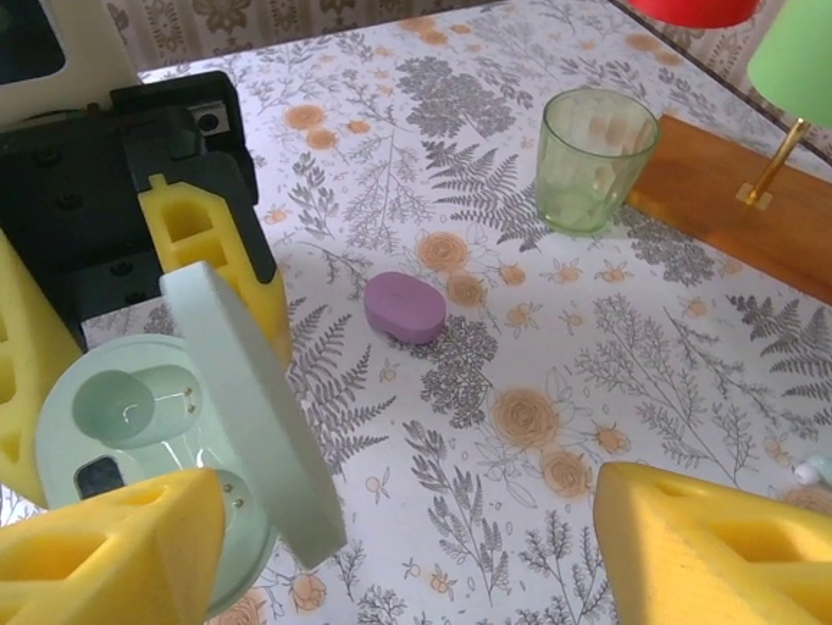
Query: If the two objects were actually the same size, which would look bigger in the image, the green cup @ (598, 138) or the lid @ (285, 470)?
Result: the lid
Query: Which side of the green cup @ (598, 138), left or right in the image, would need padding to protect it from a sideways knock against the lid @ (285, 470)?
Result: left
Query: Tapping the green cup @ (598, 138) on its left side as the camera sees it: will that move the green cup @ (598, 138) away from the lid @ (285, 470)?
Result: yes
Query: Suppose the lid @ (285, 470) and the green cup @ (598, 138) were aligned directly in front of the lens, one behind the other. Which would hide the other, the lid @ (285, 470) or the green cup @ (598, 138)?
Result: the lid
